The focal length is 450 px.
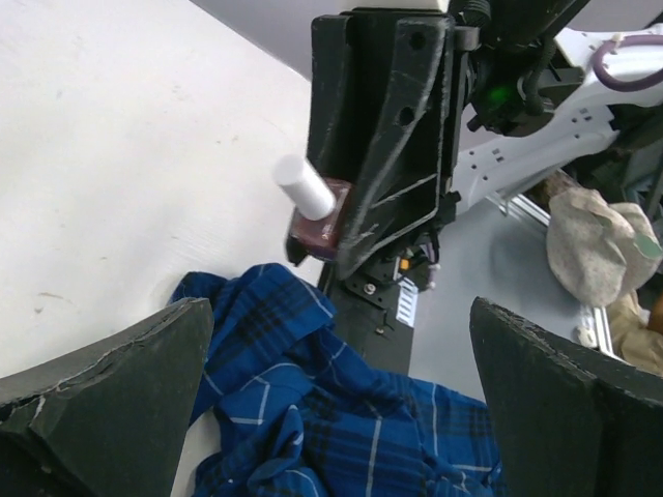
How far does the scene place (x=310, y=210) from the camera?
199mm

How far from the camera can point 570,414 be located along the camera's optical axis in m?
0.081

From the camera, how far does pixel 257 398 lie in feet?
1.202

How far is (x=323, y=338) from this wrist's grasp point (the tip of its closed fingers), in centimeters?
28.9

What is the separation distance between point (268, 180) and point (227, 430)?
318mm

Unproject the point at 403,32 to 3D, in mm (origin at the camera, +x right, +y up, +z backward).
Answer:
(33, 98, -204)

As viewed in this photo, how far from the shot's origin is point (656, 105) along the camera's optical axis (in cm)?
44.9

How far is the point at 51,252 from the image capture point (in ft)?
1.339

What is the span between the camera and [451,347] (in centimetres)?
61.6

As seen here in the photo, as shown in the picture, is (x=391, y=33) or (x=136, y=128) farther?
(x=136, y=128)

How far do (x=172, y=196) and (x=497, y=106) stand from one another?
34.9 centimetres

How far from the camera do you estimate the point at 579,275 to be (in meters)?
0.818

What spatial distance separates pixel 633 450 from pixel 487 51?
0.280 m

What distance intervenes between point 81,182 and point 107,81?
0.483 ft

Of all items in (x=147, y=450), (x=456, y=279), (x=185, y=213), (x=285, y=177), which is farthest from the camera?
(x=456, y=279)

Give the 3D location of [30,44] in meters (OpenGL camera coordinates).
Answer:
(-0.329, 0.224, -0.496)

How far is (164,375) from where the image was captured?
0.369 ft

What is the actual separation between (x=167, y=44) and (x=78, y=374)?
2.036 ft

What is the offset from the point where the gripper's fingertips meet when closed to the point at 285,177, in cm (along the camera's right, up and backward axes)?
(-2.1, 4.9, -3.7)

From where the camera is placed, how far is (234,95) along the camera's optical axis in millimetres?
622

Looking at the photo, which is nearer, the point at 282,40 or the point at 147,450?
the point at 147,450

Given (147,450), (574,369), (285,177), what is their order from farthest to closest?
(285,177), (147,450), (574,369)

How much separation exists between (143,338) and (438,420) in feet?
1.589

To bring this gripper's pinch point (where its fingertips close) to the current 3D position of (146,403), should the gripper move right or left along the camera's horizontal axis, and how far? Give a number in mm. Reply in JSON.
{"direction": "left", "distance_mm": 44}

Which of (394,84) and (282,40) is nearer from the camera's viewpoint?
(394,84)

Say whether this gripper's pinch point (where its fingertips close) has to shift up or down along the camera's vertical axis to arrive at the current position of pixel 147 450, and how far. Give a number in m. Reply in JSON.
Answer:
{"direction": "down", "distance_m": 0.027}

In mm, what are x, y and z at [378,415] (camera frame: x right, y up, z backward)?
(41, -144, -385)
